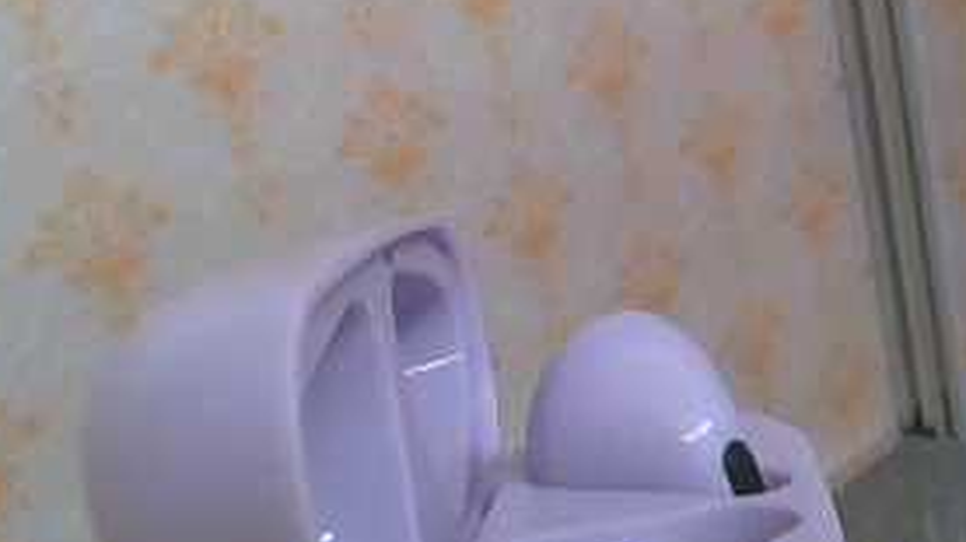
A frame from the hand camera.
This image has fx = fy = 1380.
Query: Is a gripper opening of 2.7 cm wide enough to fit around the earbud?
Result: yes
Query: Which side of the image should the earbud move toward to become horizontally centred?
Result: left
